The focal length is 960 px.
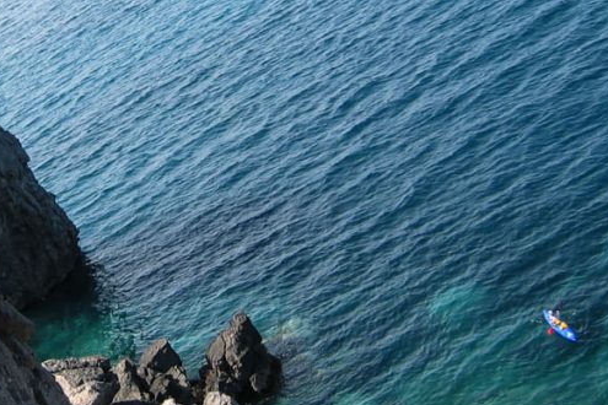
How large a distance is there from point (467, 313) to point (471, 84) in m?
22.6

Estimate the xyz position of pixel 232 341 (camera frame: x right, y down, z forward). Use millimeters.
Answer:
(-3561, 6965, 47781)

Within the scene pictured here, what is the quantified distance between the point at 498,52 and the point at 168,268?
26.9m

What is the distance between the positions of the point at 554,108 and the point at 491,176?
669cm

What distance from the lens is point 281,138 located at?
230 ft

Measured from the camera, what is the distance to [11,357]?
24917 millimetres

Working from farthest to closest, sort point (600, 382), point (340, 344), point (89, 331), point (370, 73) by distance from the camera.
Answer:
point (370, 73) > point (89, 331) > point (340, 344) > point (600, 382)

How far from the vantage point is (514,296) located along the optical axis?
4705cm

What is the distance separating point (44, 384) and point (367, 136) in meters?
42.0

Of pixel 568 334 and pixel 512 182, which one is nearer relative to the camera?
pixel 568 334

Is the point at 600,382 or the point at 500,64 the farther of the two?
the point at 500,64

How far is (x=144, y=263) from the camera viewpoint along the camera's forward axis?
205ft

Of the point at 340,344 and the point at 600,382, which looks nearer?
the point at 600,382

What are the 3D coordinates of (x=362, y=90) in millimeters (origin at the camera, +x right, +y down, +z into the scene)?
(4230, -8171, 71433)

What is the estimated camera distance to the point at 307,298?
5277cm

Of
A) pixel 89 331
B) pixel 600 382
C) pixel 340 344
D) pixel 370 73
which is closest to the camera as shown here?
pixel 600 382

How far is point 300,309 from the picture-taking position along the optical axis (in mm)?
52208

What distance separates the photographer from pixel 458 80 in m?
66.6

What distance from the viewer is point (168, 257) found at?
62.2 meters

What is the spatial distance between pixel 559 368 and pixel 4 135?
3813 cm

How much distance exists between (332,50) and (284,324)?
3404cm

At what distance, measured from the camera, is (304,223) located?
194 feet

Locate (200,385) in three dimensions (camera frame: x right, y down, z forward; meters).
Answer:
(-5.31, 9.47, 49.09)
